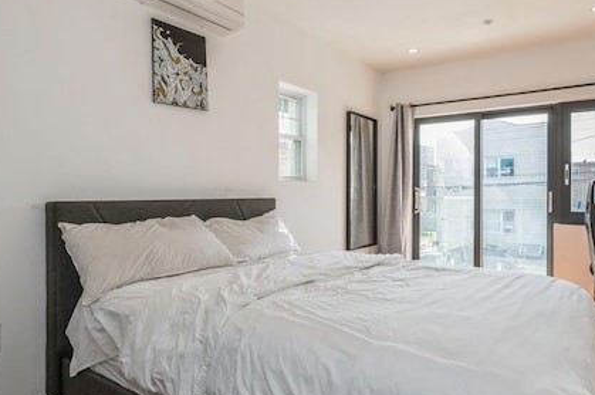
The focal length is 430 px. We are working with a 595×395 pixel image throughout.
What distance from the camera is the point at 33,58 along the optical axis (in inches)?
85.5

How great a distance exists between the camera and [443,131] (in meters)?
5.05

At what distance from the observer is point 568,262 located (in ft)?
13.6

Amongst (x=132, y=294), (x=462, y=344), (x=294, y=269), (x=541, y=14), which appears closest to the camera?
(x=462, y=344)

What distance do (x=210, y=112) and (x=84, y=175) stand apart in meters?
1.04

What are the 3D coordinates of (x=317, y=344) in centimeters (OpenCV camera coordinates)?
(6, 43, 126)

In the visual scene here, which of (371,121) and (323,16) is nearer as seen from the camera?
(323,16)

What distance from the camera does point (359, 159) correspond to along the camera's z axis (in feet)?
16.1

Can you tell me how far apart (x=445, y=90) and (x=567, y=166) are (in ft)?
4.90

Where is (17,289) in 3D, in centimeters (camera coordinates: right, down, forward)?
(-135, 44, 211)

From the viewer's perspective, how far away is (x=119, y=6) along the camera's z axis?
2.54 m

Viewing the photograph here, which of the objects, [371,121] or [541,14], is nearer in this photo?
[541,14]

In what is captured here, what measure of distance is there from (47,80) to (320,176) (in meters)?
2.55

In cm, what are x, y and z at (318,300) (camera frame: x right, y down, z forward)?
(9, 41, 169)

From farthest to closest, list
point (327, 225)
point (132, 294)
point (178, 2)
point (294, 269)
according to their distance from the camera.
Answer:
1. point (327, 225)
2. point (178, 2)
3. point (294, 269)
4. point (132, 294)

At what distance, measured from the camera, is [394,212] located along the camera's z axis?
16.5 feet

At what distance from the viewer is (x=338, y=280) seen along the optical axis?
2.09 meters

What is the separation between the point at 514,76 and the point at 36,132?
4284mm

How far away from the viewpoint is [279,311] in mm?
1521

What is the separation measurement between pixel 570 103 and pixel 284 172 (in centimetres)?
287

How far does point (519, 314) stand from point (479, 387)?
0.66 m

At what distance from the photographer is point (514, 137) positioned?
15.1 feet

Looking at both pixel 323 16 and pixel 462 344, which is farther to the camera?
pixel 323 16
